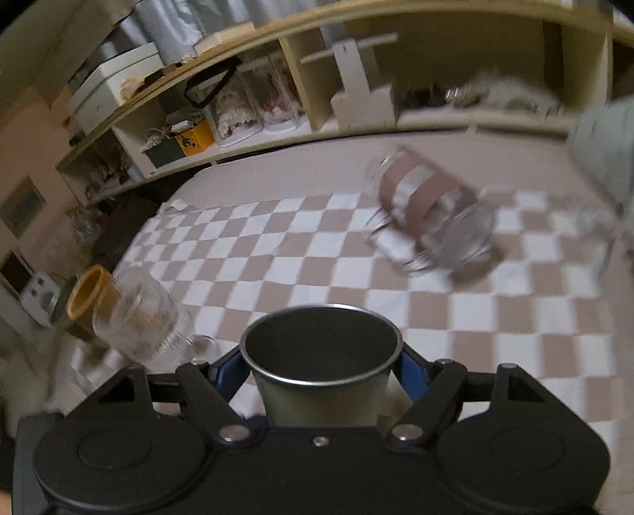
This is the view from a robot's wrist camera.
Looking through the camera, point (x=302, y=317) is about 0.15 meters away.
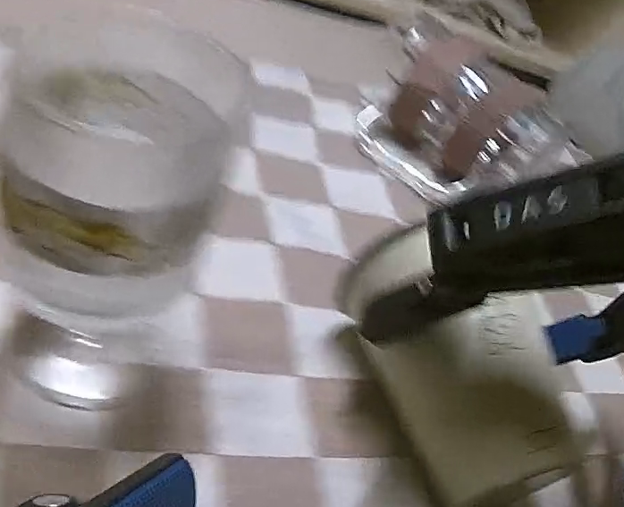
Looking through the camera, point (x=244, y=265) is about 0.31 meters away.
